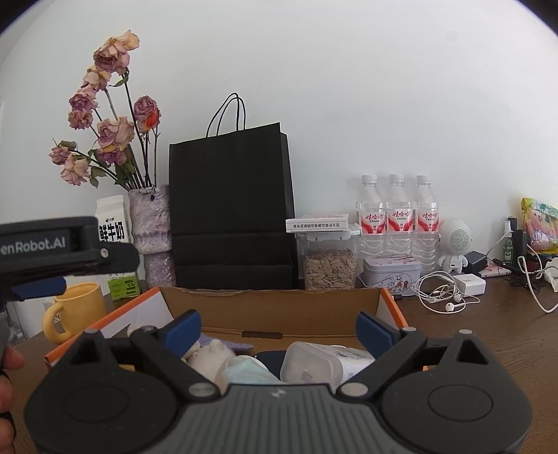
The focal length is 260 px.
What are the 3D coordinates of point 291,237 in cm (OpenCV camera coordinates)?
(2.1, -2.7, 47.0)

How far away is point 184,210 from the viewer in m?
0.502

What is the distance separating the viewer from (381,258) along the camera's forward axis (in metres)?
0.471

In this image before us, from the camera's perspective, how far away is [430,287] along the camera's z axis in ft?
1.420

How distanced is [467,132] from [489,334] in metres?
0.478

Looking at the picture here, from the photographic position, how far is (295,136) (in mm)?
536

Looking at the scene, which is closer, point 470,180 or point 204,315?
point 204,315

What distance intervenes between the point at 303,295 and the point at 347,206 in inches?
11.71

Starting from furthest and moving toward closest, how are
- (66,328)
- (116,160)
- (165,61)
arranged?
(165,61) > (116,160) > (66,328)

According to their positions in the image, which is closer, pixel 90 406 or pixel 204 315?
pixel 90 406

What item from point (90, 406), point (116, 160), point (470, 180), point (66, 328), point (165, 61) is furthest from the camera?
point (165, 61)

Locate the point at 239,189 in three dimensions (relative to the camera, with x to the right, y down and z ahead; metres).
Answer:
(-0.074, -0.116, 0.472)

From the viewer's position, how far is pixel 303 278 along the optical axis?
1.588 feet

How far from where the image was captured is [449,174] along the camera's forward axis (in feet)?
1.604

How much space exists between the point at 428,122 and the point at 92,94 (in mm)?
728

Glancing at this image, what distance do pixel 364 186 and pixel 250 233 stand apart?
25.7cm

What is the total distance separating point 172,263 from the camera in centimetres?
55.9

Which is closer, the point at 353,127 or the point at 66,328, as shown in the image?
the point at 66,328

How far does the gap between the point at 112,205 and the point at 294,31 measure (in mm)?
609

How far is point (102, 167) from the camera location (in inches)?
19.80

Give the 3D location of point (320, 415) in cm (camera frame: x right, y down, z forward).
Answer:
(0.9, 3.5, 4.7)

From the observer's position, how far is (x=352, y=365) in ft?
0.542

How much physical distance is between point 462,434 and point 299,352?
0.539 feet
